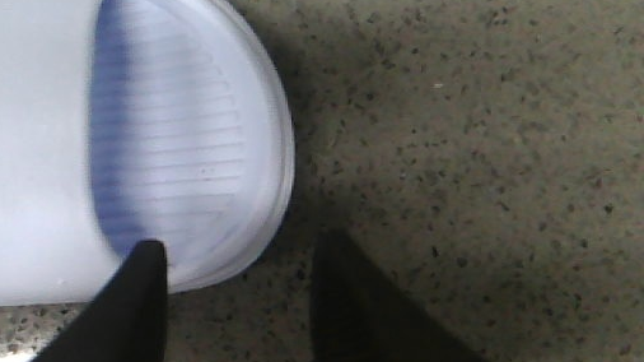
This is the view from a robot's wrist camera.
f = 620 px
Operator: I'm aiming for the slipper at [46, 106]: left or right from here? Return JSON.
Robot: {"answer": "left"}
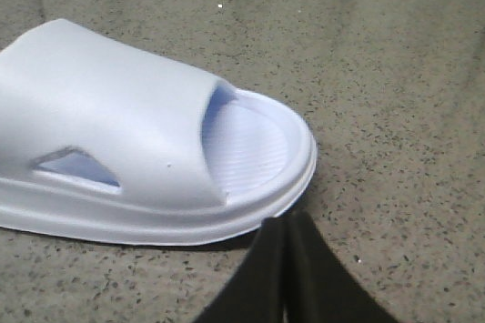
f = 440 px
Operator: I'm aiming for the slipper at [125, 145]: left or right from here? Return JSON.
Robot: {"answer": "left"}
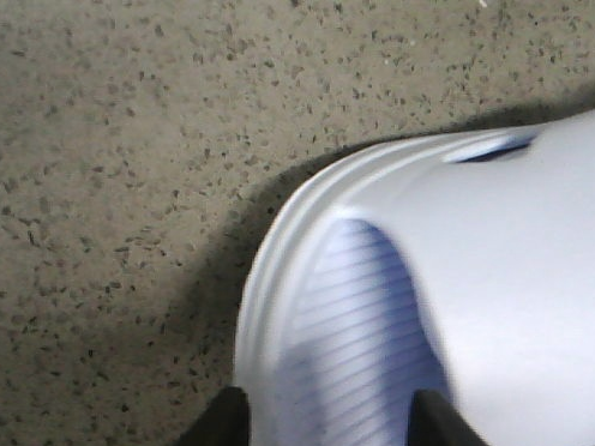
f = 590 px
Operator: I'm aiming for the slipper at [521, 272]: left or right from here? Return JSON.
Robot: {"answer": "right"}
